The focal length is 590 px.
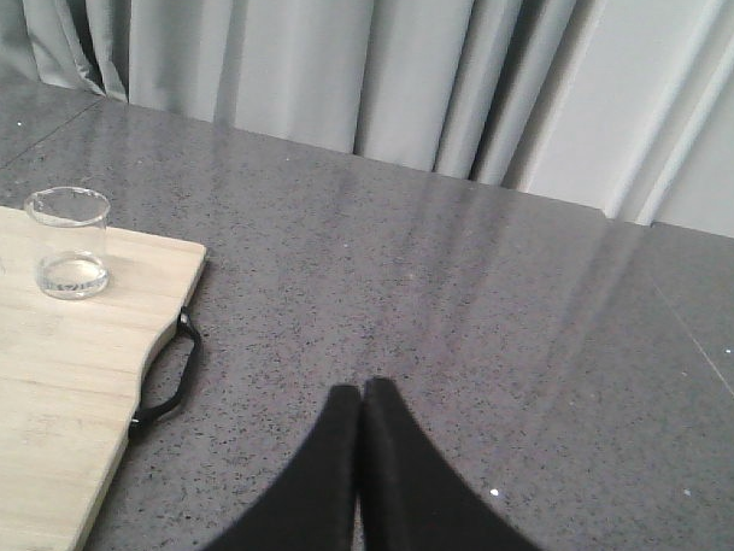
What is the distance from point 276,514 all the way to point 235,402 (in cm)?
31.6

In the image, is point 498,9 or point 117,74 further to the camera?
point 117,74

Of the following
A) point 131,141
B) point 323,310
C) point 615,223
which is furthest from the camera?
point 615,223

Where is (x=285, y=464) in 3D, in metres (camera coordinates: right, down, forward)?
(-0.047, 0.109, 0.344)

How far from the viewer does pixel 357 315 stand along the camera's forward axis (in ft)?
1.573

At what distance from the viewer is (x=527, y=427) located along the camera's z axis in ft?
1.365

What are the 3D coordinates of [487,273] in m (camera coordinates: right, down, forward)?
(0.120, -0.002, 0.588)

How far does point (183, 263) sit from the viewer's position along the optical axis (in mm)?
454

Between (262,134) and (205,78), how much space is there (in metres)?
0.097

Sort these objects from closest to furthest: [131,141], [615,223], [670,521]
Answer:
[670,521] < [131,141] < [615,223]

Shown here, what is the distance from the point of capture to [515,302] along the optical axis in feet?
1.815

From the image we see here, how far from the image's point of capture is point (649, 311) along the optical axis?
0.594 m

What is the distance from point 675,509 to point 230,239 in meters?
0.398

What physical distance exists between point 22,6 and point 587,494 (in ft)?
2.576

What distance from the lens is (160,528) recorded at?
29.6cm

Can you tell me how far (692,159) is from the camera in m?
0.758

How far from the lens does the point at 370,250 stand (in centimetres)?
57.3

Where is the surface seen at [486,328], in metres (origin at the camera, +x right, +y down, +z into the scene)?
(0.102, 0.045, 0.506)

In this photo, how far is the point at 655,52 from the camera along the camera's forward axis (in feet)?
2.261

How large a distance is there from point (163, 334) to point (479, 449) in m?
0.219

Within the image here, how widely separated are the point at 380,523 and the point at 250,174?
61.1 cm

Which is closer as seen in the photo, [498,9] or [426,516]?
[426,516]

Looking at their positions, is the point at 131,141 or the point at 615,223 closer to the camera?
the point at 131,141
